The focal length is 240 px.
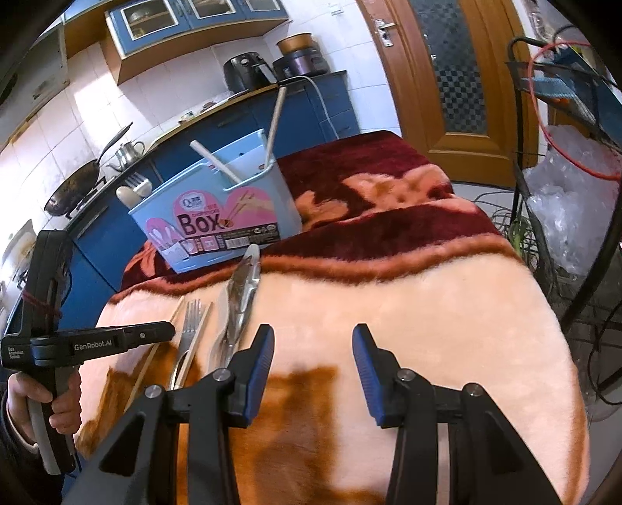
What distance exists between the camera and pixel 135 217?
0.758 ft

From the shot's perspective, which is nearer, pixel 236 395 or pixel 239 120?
pixel 236 395

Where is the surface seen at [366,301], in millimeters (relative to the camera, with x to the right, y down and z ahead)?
(37, 22, 158)

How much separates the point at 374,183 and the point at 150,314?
0.319 metres

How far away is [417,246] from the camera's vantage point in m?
0.176

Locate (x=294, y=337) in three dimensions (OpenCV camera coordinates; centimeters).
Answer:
(-1.2, 4.6, 15.9)

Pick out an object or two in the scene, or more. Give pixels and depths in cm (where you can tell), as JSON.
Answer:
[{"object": "forks", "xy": [241, 295], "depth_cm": 20.1}, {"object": "wok", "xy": [74, 186]}, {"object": "box", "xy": [217, 217], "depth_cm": 22.8}]

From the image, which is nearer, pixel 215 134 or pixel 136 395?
pixel 136 395

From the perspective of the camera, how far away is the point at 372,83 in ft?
3.537

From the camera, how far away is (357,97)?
1214 mm

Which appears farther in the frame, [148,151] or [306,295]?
[148,151]

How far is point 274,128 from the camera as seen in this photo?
20.1cm

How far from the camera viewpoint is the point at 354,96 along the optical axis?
121.2 centimetres

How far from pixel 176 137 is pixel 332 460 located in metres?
0.926

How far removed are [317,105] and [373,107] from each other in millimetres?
405

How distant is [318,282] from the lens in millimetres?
186

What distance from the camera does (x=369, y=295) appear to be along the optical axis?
0.161 m

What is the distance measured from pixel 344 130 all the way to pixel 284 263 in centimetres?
137.3
